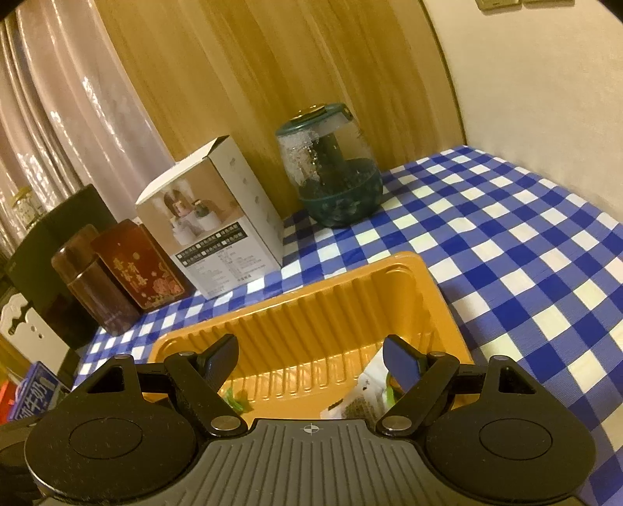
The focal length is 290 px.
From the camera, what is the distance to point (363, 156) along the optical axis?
1.184 feet

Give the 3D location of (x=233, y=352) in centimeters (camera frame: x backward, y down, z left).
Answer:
(-12.0, 3.6, 3.4)

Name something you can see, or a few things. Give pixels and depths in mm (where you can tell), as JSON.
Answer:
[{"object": "tray", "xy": [311, 307], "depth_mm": 234}, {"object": "blue carton", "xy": [32, 389]}]

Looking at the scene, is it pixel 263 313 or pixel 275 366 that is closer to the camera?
pixel 263 313

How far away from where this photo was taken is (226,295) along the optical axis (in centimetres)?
40.9

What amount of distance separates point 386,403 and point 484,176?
1.193 feet

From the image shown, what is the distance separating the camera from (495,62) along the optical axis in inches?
10.82

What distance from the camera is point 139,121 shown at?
3.446 ft

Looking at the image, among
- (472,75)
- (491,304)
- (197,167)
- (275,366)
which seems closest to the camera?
(491,304)

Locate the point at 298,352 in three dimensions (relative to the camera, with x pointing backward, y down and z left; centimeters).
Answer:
(-25.4, 7.4, 1.1)

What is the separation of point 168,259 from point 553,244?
51.4 centimetres

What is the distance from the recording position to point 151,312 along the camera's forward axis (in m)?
0.46

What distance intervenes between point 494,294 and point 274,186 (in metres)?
0.38

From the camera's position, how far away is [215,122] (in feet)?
1.31

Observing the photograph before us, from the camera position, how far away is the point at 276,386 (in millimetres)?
252

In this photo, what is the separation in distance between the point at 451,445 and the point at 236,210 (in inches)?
13.17

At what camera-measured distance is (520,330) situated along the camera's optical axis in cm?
18.6

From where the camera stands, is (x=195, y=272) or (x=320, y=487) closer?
(x=320, y=487)
